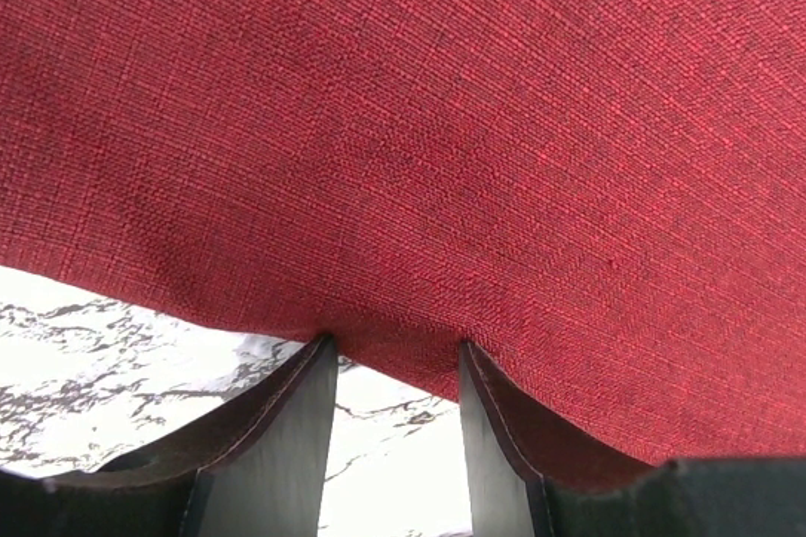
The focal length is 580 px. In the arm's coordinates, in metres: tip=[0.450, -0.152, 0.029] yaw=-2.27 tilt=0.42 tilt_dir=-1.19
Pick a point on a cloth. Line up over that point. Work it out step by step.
Cloth: at (581, 147)
Spot straight below the gripper: (385, 339)
Gap right in the picture: about 0.049 m
Gap up in the picture: about 0.049 m
Picture right, in the arm's axes = (cos(yaw), sin(yaw)) = (cos(-2.27), sin(-2.27)) = (-0.644, -0.765)
Picture up, in the arm's axes = (-sin(yaw), cos(yaw)) = (0.765, -0.644)
Move = gap right * picture right + gap up * picture up = 0.049 * (-0.644, -0.765) + 0.049 * (0.765, -0.644) = (0.006, -0.069) m
Goal = tip + move = (0.450, -0.152) + (0.006, -0.069) = (0.456, -0.221) m
Length of the move = sqrt(0.006^2 + (-0.069)^2) = 0.069 m
Lined up before moving (within 0.02 m)? 0.069 >= 0.02, so no
